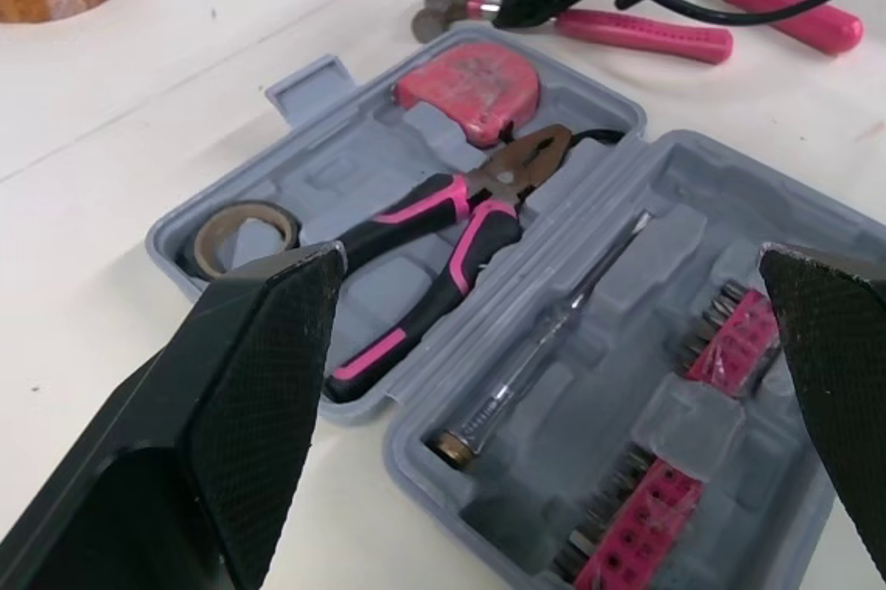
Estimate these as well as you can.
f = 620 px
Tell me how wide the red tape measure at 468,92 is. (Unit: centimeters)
About 5.9 centimeters

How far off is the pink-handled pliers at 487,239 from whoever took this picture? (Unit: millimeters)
About 244 millimeters

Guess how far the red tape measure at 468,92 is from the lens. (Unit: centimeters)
About 29.3 centimeters

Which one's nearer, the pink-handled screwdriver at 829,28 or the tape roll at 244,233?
The tape roll

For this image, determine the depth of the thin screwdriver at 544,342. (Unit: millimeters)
About 222 millimeters

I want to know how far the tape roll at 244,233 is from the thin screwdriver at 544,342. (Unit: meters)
About 0.128 meters

